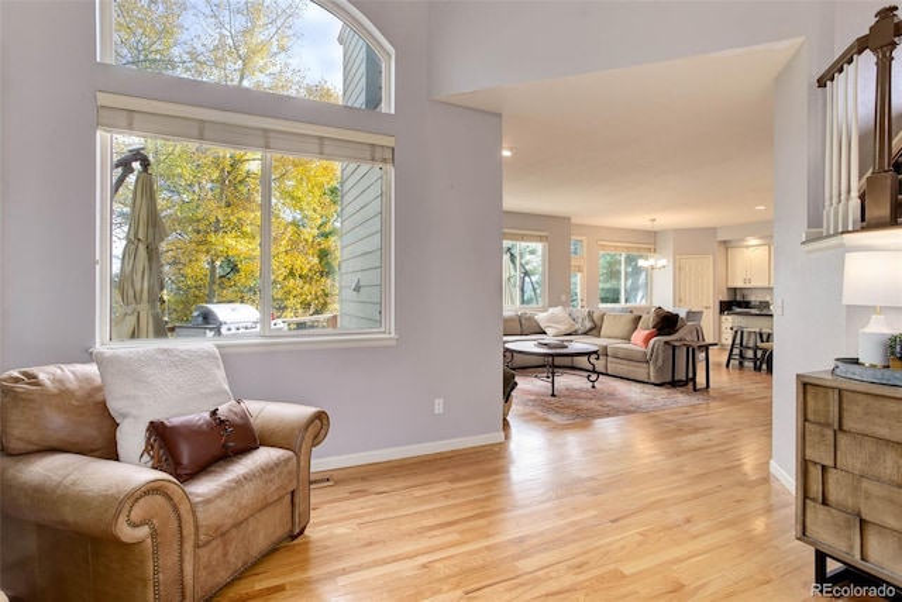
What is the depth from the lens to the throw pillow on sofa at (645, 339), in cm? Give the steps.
Edges: (631, 335), (656, 335)
Actual size parallel to the image plane ≈ 33.3 cm
Apparent size = 656 - 631 = 25 px
Focal length ≈ 480 px
Distance = focal length * actual size / apparent size = 480 * 33.3 / 25 = 639.4 cm
